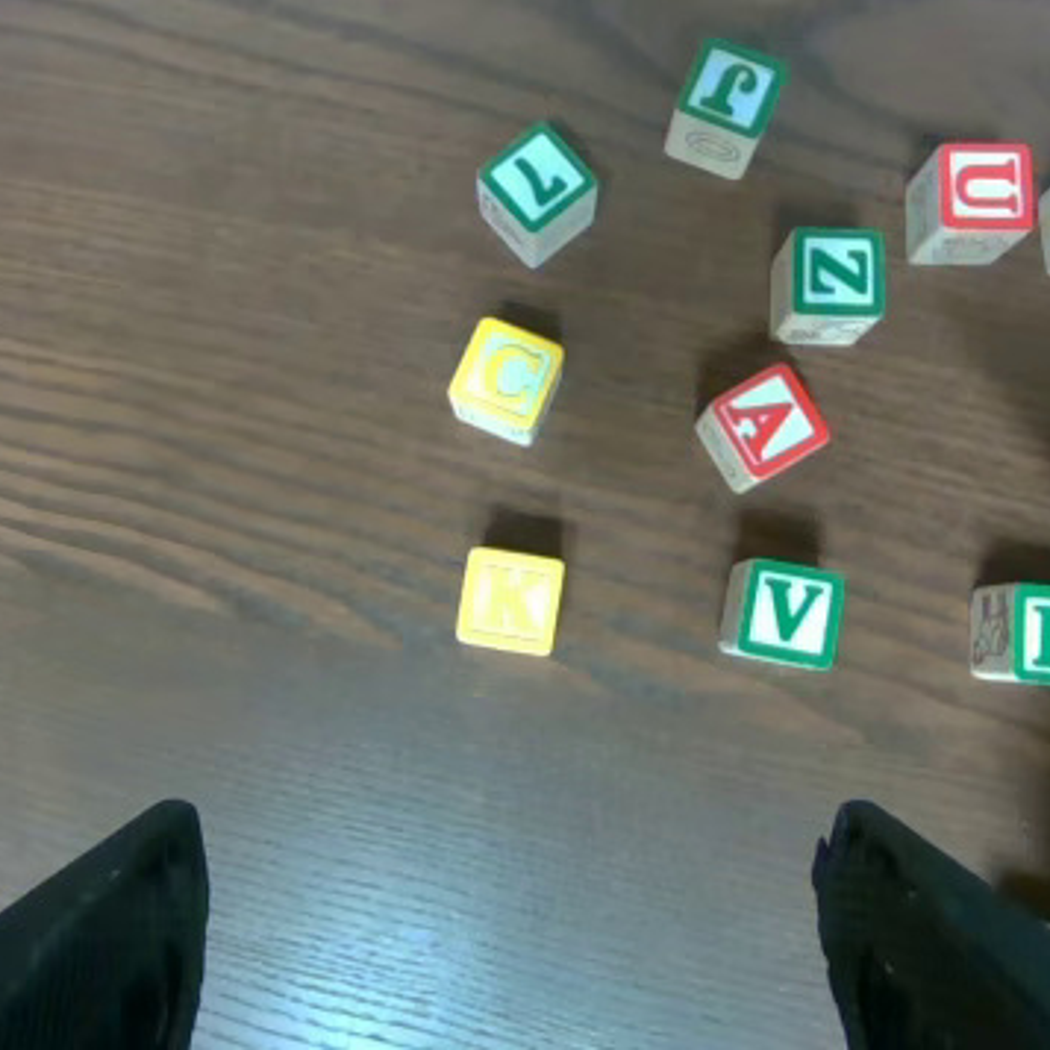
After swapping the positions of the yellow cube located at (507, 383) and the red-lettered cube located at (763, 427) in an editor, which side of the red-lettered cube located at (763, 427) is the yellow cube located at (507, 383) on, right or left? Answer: right
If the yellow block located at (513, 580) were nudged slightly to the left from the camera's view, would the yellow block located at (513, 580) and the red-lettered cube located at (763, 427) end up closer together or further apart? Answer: further apart
